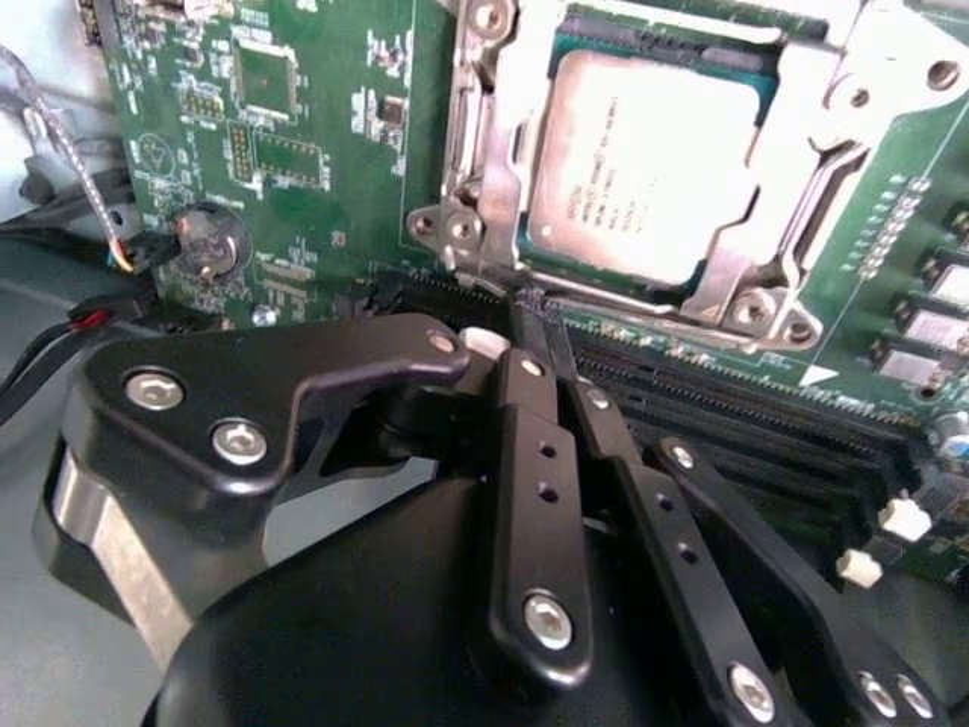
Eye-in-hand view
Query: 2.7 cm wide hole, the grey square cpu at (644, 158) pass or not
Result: no
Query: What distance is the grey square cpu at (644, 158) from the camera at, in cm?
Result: roughly 12.0 cm
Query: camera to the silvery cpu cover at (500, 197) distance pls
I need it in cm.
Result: roughly 13.6 cm
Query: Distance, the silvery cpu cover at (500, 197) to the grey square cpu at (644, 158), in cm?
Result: roughly 3.3 cm
